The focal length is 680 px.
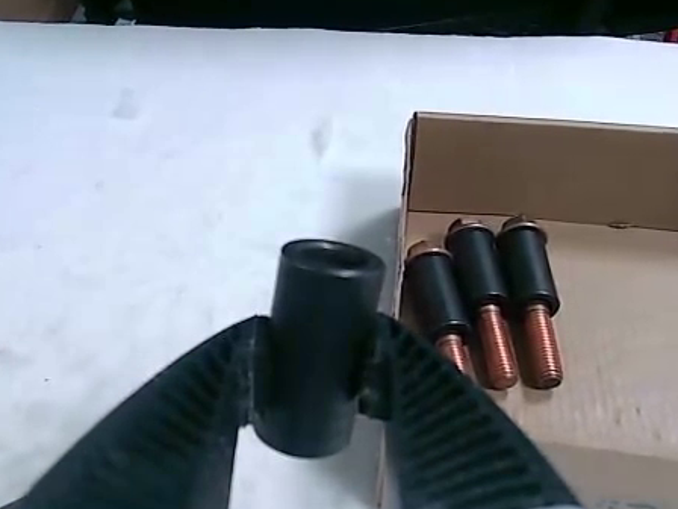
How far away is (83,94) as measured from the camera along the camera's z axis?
37.8 centimetres

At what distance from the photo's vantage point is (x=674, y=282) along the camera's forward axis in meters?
0.273

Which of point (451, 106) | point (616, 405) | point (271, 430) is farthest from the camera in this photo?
point (451, 106)

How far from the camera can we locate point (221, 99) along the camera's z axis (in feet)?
1.224

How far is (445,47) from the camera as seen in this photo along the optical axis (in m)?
0.416

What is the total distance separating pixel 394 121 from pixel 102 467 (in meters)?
0.289

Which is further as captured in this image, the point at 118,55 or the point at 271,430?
the point at 118,55

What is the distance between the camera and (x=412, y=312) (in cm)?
25.7

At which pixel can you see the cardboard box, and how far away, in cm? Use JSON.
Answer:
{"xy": [628, 171], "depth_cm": 27.4}

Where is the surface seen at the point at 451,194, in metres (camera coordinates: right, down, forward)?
(0.049, -0.026, 0.294)

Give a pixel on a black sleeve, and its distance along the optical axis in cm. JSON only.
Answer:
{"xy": [320, 323], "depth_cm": 12.6}

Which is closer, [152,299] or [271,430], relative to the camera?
[271,430]

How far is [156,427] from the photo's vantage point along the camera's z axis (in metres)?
0.101

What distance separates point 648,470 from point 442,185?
0.494ft

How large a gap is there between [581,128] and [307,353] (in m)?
0.182

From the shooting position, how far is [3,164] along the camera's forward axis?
331 millimetres

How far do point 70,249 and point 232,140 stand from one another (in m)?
0.099

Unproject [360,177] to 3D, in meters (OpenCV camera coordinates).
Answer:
(0.010, -0.036, 0.322)

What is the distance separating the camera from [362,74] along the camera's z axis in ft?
1.286
